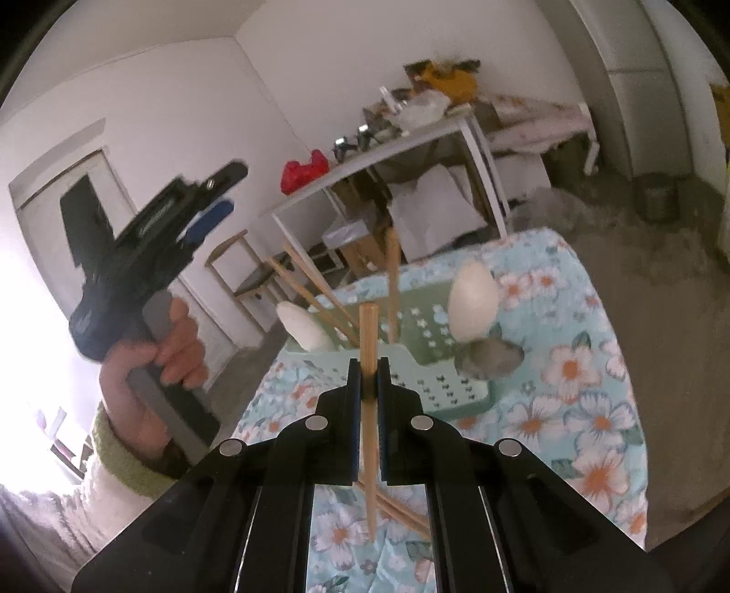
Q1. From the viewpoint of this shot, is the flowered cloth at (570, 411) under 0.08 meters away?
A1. No

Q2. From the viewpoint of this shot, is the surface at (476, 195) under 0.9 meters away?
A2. No

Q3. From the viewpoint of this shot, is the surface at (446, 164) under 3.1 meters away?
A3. Yes

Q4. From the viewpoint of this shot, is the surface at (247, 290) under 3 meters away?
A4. Yes

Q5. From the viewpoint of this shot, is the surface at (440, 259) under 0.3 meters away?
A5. No

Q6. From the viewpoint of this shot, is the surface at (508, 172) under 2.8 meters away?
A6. Yes

